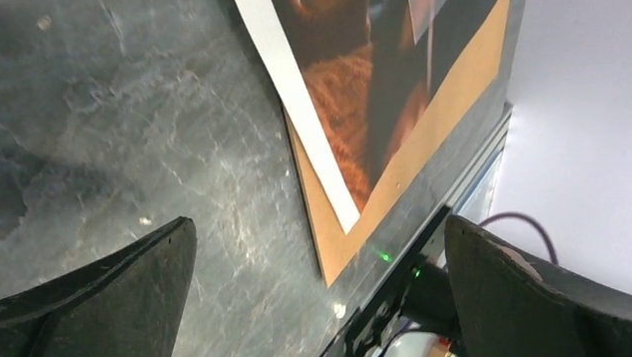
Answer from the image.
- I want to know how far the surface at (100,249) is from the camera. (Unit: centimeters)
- Around 14.8 cm.
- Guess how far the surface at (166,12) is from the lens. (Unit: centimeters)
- 13.5 cm, roughly.
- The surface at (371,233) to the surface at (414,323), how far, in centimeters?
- 15.0 cm or so.
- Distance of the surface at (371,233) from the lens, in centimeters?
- Depth: 34.4 cm.
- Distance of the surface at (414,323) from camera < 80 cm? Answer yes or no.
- Yes.
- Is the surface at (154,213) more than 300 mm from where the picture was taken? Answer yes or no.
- No.
